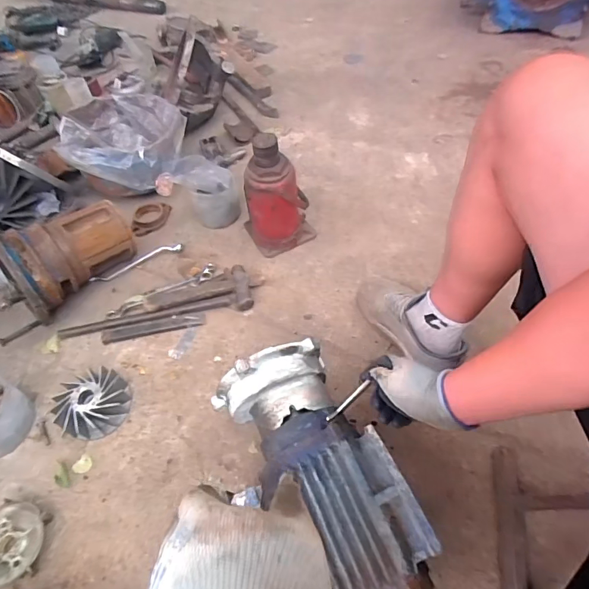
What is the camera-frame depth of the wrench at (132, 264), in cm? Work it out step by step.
Edges: (90, 281), (183, 244)
Actual size parallel to the image plane ≈ 24.7 cm
Size in pixels = √((183 - 90)² + (281 - 244)²) = 100 px
Focal length ≈ 430 px
Distance from the camera = focal length · actual size / size in pixels = 430 · 24.7 / 100 = 106.2 cm
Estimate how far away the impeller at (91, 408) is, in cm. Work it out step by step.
Edges: (52, 399), (132, 399)
Actual size parallel to the image plane ≈ 15.8 cm
Size in pixels = 132 - 52 = 80 px
Distance from the camera = focal length · actual size / size in pixels = 430 · 15.8 / 80 = 84.9 cm
